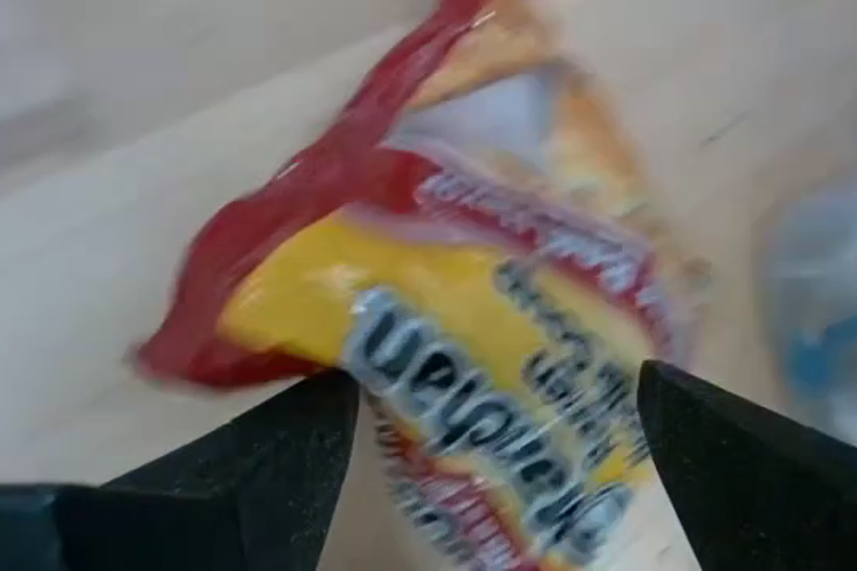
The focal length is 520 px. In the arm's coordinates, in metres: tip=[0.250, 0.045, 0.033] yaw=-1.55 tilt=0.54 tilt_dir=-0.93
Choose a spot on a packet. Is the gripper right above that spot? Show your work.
Packet: at (449, 260)
Spot straight below the gripper: (495, 378)
Offset right in the image: about -0.012 m
Offset up in the image: about 0.024 m
Image right, in the arm's axes = (cos(yaw), sin(yaw)) = (cos(-1.55), sin(-1.55)) = (0.021, -1.000)
Image up, in the arm's axes = (-sin(yaw), cos(yaw)) = (1.000, 0.021)
Move = offset right * image right + offset up * image up = -0.012 * (0.021, -1.000) + 0.024 * (1.000, 0.021) = (0.024, 0.013) m
Goal = tip + move = (0.250, 0.045) + (0.024, 0.013) = (0.274, 0.058) m
Length of the move = sqrt(0.024^2 + 0.013^2) = 0.027 m
Lined up (within 0.02 m)? 0.027 >= 0.02, so no
